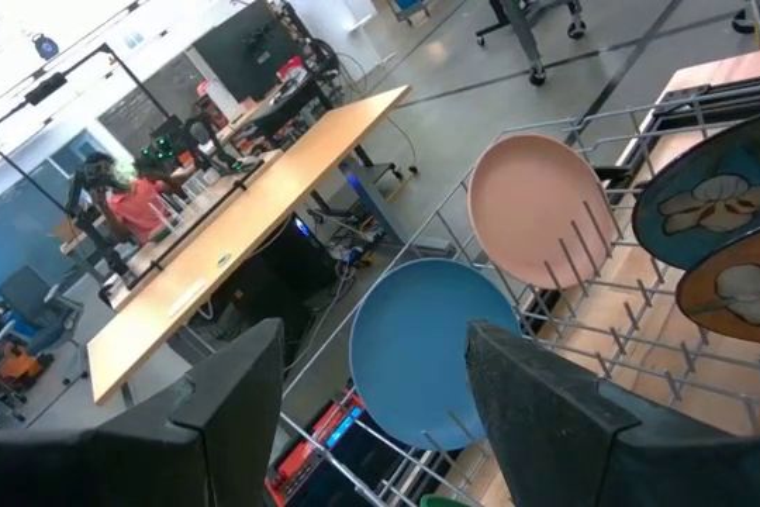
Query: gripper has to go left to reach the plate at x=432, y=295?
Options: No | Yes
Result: No
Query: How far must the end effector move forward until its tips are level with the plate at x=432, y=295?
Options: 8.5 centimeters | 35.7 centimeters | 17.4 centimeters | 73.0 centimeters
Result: 35.7 centimeters
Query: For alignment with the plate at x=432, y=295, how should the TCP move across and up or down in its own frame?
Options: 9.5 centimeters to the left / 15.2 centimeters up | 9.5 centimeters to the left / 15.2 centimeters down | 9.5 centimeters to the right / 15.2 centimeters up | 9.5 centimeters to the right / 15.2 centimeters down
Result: 9.5 centimeters to the right / 15.2 centimeters down
